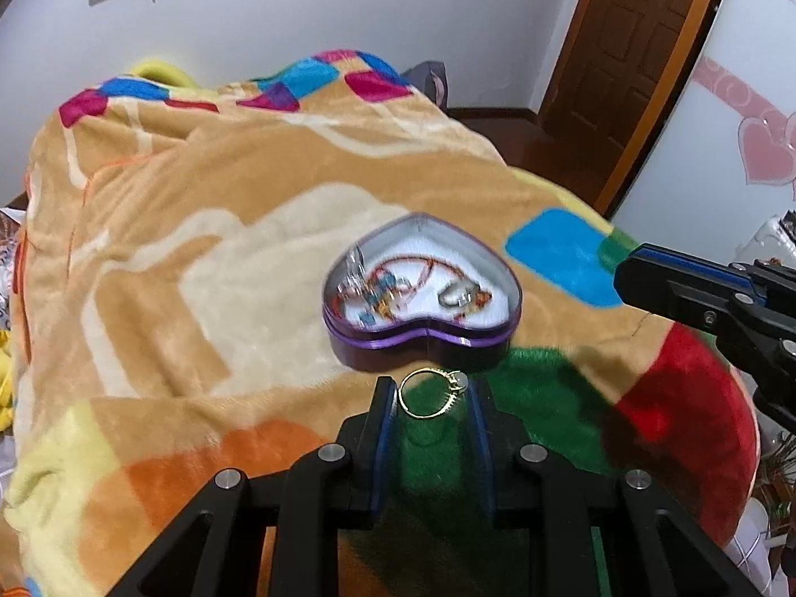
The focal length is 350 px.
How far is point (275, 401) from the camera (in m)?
0.151
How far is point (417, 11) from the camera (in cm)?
112.4
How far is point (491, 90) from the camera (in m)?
1.715
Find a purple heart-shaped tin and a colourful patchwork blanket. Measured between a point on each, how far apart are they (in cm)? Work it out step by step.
Purple heart-shaped tin: pixel (422, 340), depth ≈ 16.5 cm
Colourful patchwork blanket: pixel (207, 252), depth ≈ 20.0 cm
Offset in the image plane ≈ 15.9 cm
Depth offset = 20.0 - 16.5 = 3.5 cm
Straight-line distance = √(offset in the image plane² + depth offset²) = √(15.9² + 3.5²) = 16.3 cm
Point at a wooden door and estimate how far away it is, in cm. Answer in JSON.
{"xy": [630, 43], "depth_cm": 119.2}
